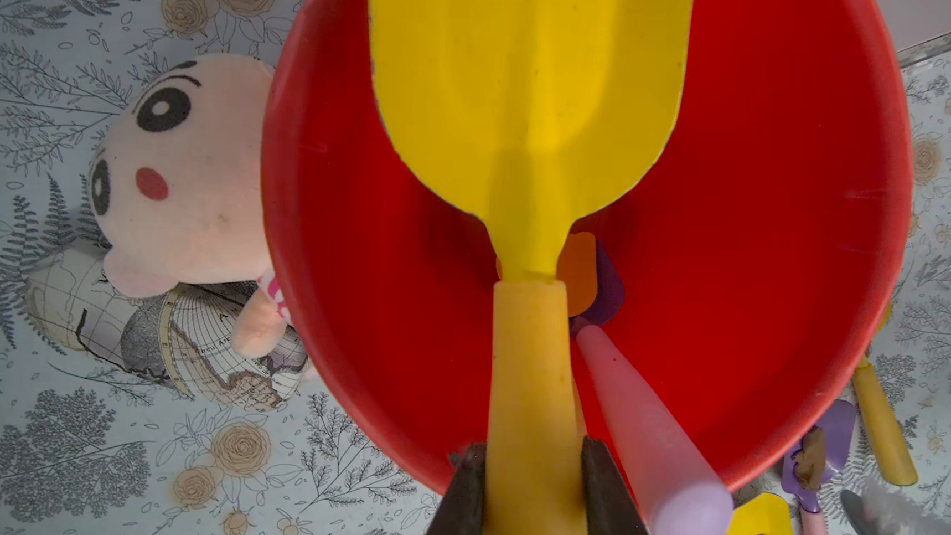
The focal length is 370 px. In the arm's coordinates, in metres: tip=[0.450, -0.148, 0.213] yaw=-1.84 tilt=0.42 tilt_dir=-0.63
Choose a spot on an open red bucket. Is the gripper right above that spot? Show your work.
Open red bucket: at (740, 256)
Going straight down, the gripper lands at: (531, 457)
Error right in the image ≈ 0.116 m
Error up in the image ≈ 0.039 m
Image right, in the arm's axes = (cos(yaw), sin(yaw)) = (cos(-1.84), sin(-1.84)) = (-0.266, -0.964)
Image up, in the arm's axes = (-sin(yaw), cos(yaw)) = (0.964, -0.266)
Move = error right × image right + error up × image up = 0.116 × (-0.266, -0.964) + 0.039 × (0.964, -0.266) = (0.007, -0.122) m
New position = tip + move = (0.450, -0.148) + (0.007, -0.122) = (0.457, -0.270) m
Distance to move = √(0.007² + (-0.122)²) = 0.122 m
Lined up (within 0.02 m)? 0.122 ≥ 0.02, so no
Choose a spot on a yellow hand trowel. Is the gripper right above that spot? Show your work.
Yellow hand trowel: at (528, 55)
Going straight down, the gripper lands at: (531, 457)
Error right in the image ≈ 0.000 m
Error up in the image ≈ 0.094 m
Image right, in the arm's axes = (cos(yaw), sin(yaw)) = (cos(-1.84), sin(-1.84)) = (-0.266, -0.964)
Image up, in the arm's axes = (-sin(yaw), cos(yaw)) = (0.964, -0.266)
Move = error right × image right + error up × image up = 0.000 × (-0.266, -0.964) + 0.094 × (0.964, -0.266) = (0.091, -0.025) m
New position = tip + move = (0.450, -0.148) + (0.091, -0.025) = (0.541, -0.173) m
Distance to move = √(0.091² + (-0.025)²) = 0.094 m
Lined up (within 0.02 m)? 0.094 ≥ 0.02, so no
